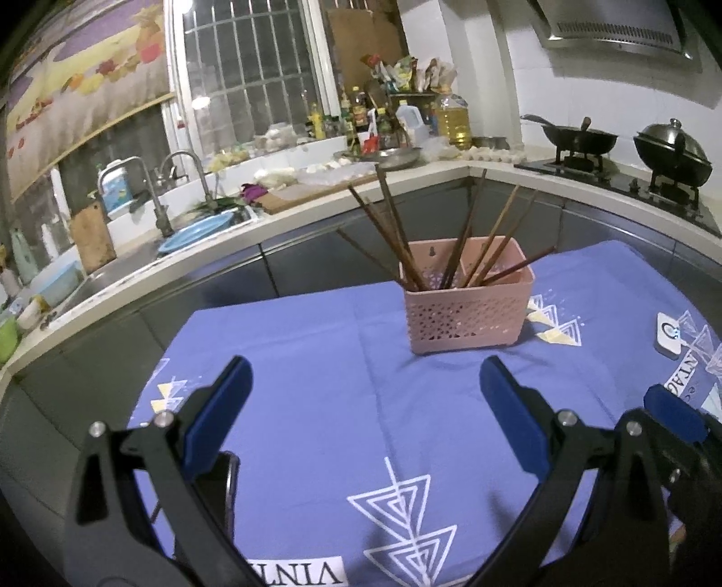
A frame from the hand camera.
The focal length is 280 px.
If I'm looking through this camera, how far away is the pink perforated basket at column 466, row 311?
1: 125 mm 2: 198 mm 3: 315 mm 4: 501 mm
3: 315 mm
How far away does the spot at column 253, row 320 sit from the point where this was shot?
1: 274 mm 2: 490 mm 3: 153 mm 4: 877 mm
2: 490 mm
Is the gap between the camera and the spot at column 262, row 173 smaller than 400 mm?
1: No 2: Yes
1: No
Is the separation between the spot at column 478, row 298 and the camera under 660 mm?
1: No 2: Yes
2: Yes
Can you tell how far the spot at column 557, row 169 is from the camera?
1: 217 mm 2: 693 mm 3: 471 mm 4: 319 mm
2: 693 mm
